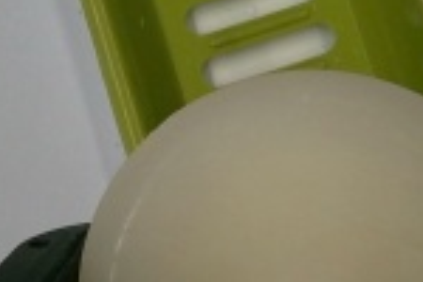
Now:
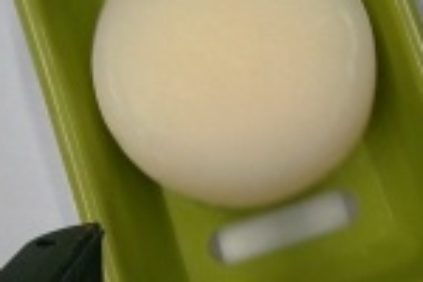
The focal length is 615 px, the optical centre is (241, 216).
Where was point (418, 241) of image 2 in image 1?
hidden
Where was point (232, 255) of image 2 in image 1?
hidden
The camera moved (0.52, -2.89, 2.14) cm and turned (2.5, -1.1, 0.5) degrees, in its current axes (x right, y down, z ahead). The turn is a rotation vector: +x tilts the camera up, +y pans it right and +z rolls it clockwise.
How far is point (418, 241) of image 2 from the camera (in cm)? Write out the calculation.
Match in image 1: hidden, so can't triangulate
Depth by eye ~ 16.0 cm
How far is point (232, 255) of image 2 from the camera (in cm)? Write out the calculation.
Match in image 1: hidden, so can't triangulate
Depth by eye ~ 16.9 cm
